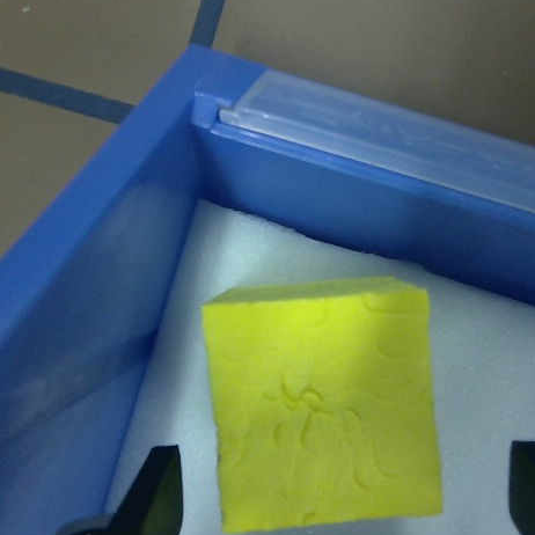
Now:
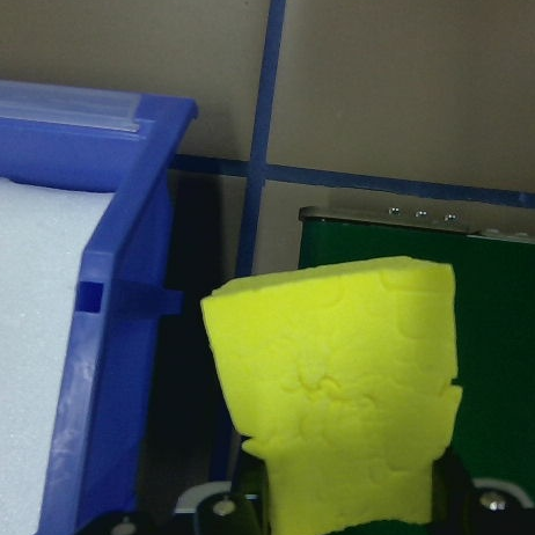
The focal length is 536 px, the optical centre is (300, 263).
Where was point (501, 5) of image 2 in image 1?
out of view
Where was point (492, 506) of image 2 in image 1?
on the gripper
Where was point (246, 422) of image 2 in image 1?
moved
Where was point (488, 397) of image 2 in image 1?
out of view
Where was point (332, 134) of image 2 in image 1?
out of view
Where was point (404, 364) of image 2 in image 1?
moved
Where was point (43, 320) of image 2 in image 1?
hidden
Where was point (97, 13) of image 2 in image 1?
out of view
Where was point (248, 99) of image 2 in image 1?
out of view
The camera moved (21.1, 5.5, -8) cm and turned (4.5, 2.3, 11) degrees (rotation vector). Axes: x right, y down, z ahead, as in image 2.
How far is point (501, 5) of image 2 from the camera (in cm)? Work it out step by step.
In image 1: out of view, so can't triangulate
Depth ≈ 31.7 cm
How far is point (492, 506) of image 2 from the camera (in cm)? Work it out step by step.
In image 1: it moves with the camera, so can't triangulate
Depth ≈ 10.8 cm
